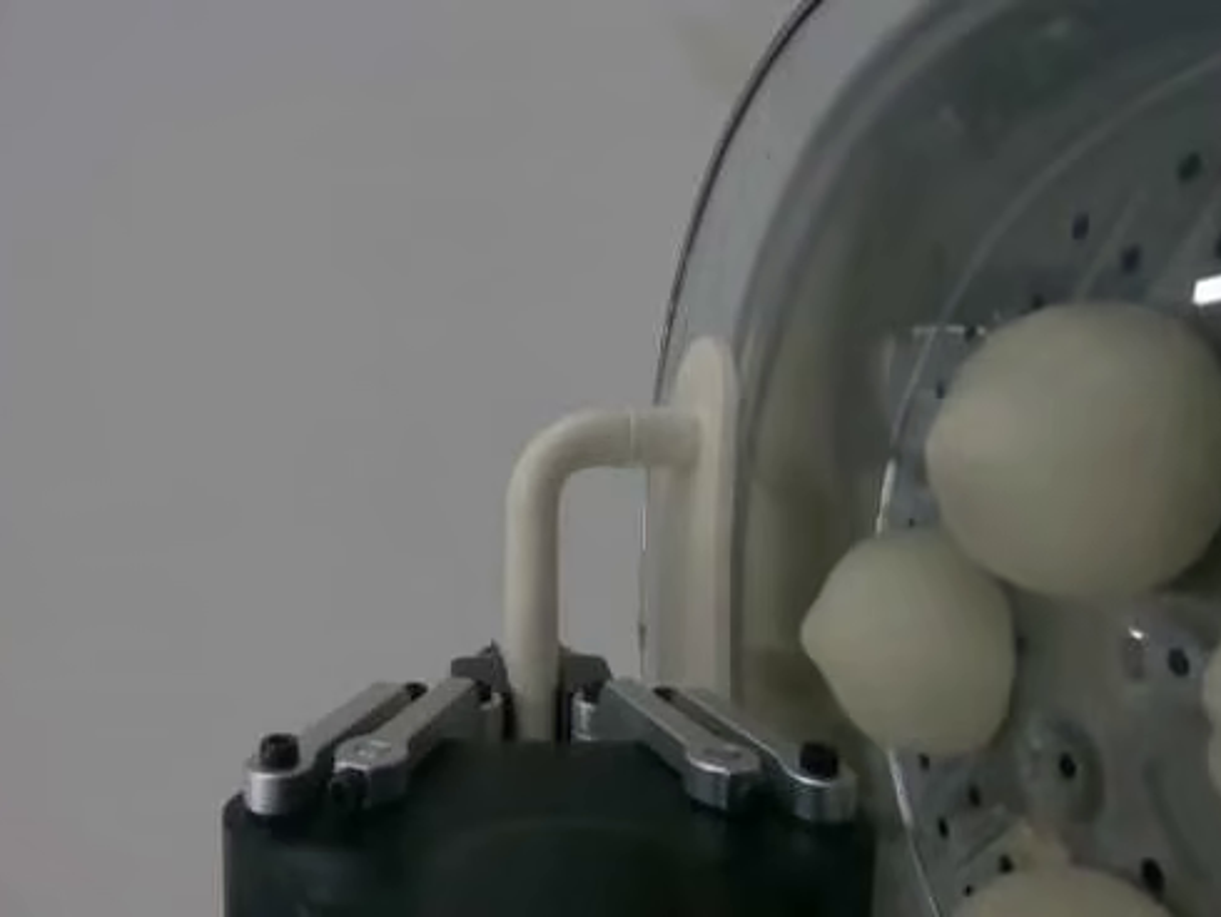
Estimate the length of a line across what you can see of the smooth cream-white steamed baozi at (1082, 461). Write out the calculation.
Physical size ≈ 7.6 cm
Endpoints: (1082, 302), (1082, 601)
Size in pixels = 601 − 302 = 299 px
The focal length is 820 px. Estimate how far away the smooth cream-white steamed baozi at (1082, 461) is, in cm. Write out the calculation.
Distance = focal length × physical size / size in pixels = 820 × 7.6 / 299 = 20.8 cm
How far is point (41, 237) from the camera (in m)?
0.544
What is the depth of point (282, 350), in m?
0.550
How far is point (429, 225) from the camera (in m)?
0.554
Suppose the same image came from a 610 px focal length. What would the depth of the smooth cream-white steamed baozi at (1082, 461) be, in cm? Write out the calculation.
Distance = focal length × physical size / size in pixels = 610 × 7.6 / 299 = 15.5 cm
